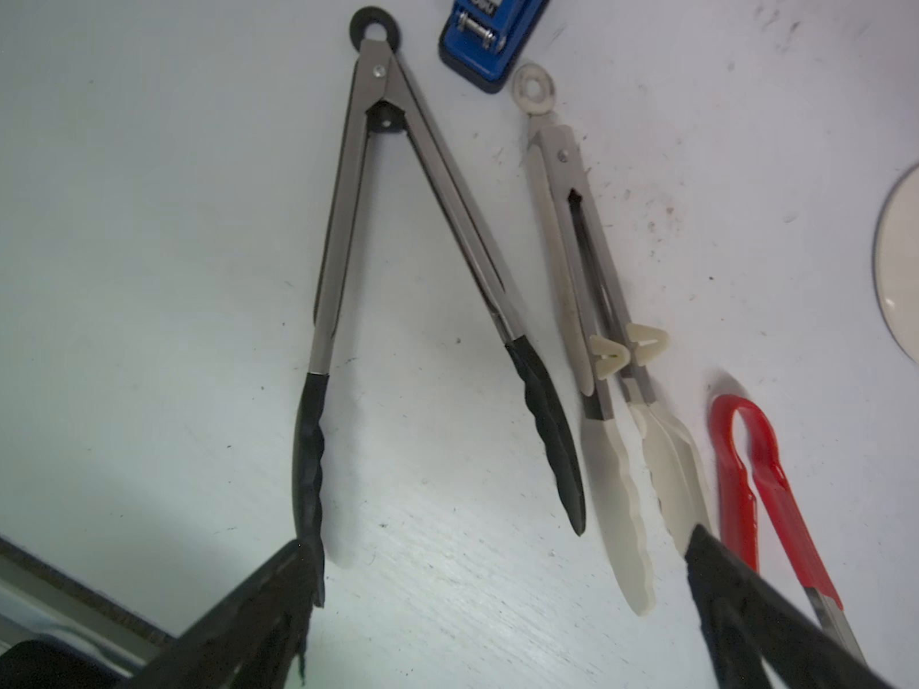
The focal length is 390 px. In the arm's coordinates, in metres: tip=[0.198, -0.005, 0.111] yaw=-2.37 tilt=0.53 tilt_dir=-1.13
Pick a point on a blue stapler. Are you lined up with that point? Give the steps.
Blue stapler: at (488, 27)
Spot straight below the gripper: (464, 453)
Gap right in the image ≈ 0.006 m
Gap up in the image ≈ 0.181 m
Image right, in the arm's axes = (cos(yaw), sin(yaw)) = (cos(-2.37), sin(-2.37)) = (-0.717, -0.697)
Image up, in the arm's axes = (-sin(yaw), cos(yaw)) = (0.697, -0.717)
Move = gap right · image right + gap up · image up = 0.006 · (-0.717, -0.697) + 0.181 · (0.697, -0.717) = (0.122, -0.134) m
Goal = tip + move = (0.198, -0.005) + (0.122, -0.134) = (0.320, -0.139) m
Length of the move = √(0.122² + (-0.134)²) = 0.181 m
Lined up (within 0.02 m)? 0.181 ≥ 0.02, so no
